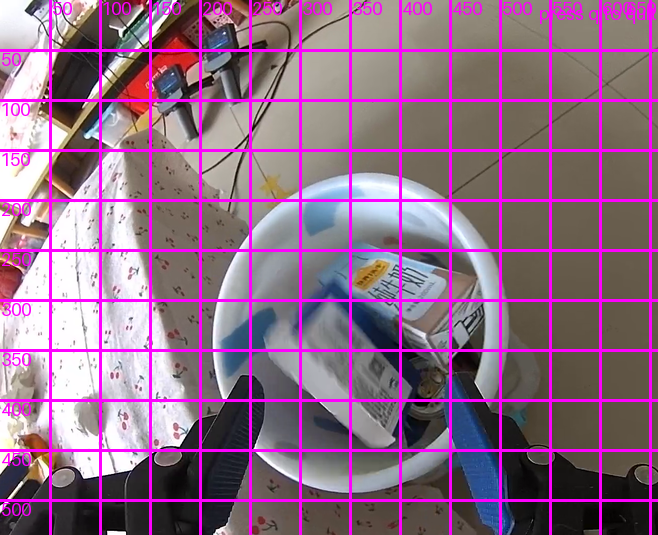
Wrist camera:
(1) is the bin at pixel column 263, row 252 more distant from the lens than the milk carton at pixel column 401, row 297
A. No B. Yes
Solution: B. Yes
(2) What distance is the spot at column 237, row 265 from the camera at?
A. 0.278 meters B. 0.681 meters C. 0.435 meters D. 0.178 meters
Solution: A. 0.278 meters
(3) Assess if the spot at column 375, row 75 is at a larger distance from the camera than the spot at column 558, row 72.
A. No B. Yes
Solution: B. Yes
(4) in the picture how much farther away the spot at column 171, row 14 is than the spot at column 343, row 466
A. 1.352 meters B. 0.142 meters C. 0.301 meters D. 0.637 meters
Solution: D. 0.637 meters
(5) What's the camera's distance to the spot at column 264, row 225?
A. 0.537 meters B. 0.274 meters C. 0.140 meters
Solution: B. 0.274 meters
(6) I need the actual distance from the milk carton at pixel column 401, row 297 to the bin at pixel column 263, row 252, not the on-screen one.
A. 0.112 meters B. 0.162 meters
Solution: A. 0.112 meters
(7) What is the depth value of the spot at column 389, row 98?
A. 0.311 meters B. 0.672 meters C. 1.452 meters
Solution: B. 0.672 meters
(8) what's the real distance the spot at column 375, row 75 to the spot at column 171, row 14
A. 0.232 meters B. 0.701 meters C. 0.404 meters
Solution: B. 0.701 meters
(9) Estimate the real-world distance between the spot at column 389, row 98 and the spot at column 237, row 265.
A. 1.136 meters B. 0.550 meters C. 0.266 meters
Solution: B. 0.550 meters
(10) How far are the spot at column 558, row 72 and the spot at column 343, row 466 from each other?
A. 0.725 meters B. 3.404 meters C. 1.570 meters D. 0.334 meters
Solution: A. 0.725 meters
